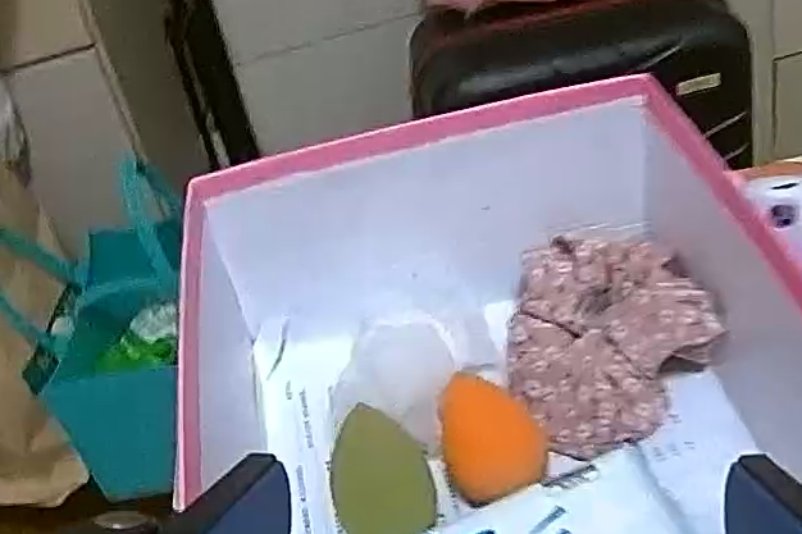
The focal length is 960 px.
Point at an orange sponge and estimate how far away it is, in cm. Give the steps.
Position in the image: (490, 441)
Opposite edges: (440, 452), (530, 413)
Size in the image = √((530 - 440)² + (452 - 413)²) = 98 px
Real size ≈ 3.7 cm
Distance = focal length × real size / size in the image = 960 × 3.7 / 98 = 36.2 cm
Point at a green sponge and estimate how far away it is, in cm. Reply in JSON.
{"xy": [384, 478], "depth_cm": 34.2}
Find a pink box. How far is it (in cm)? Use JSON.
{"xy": [434, 132], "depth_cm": 39.6}
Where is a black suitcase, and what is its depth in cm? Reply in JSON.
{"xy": [575, 58], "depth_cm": 93.3}
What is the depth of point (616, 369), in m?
0.380
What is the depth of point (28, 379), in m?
0.956
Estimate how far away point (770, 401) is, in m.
0.343
